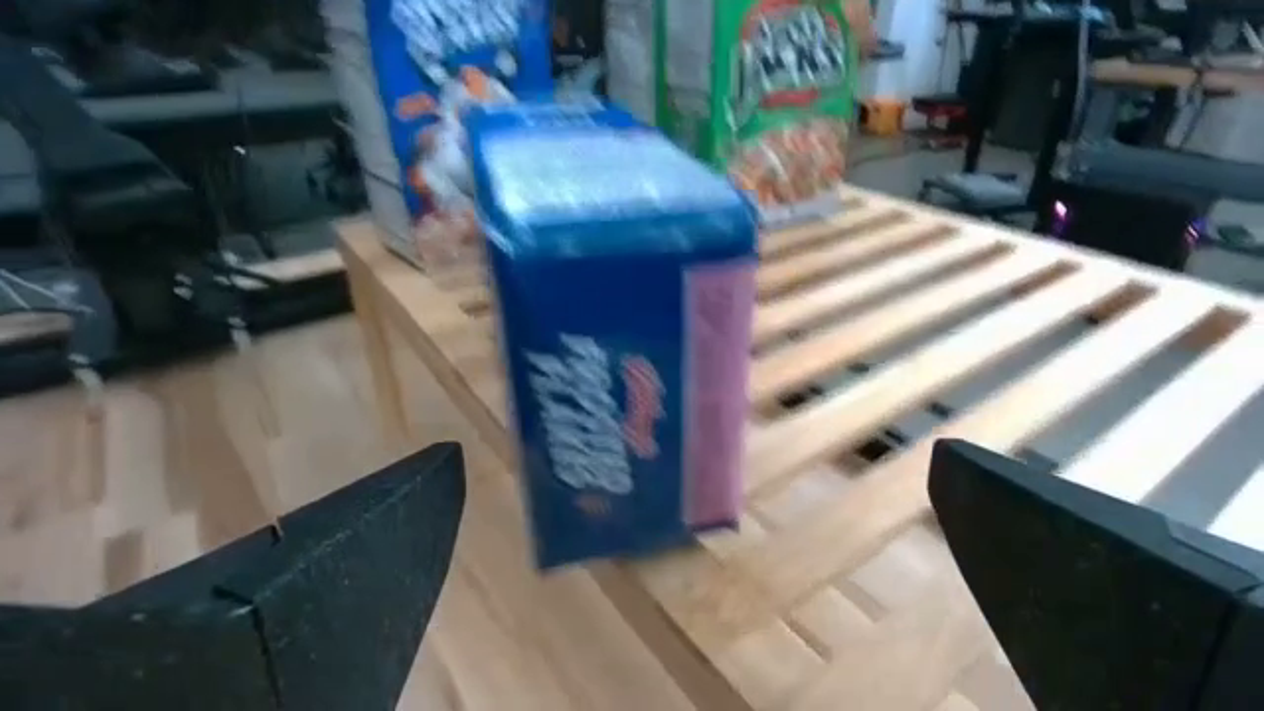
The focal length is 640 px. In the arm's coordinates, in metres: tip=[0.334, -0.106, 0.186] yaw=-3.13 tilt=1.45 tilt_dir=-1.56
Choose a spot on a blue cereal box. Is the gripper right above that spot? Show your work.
Blue cereal box: pixel (621, 230)
Where the gripper would land: (702, 593)
Error right in the image ≈ -0.014 m
Error up in the image ≈ 0.003 m
Image right, in the arm's axes = (cos(yaw), sin(yaw)) = (cos(-3.13), sin(-3.13)) = (-1.000, -0.012)
Image up, in the arm's axes = (-sin(yaw), cos(yaw)) = (0.012, -1.000)
Move = error right · image right + error up · image up = -0.014 · (-1.000, -0.012) + 0.003 · (0.012, -1.000) = (0.014, -0.003) m
New position = tip + move = (0.334, -0.106) + (0.014, -0.003) = (0.348, -0.109) m
Distance to move = √(0.014² + (-0.003)²) = 0.014 m
Lined up (within 0.02 m)? 0.014 < 0.02, so yes
